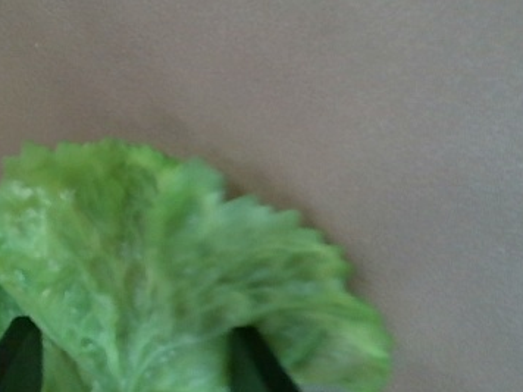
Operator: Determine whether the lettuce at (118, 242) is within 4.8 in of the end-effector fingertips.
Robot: yes
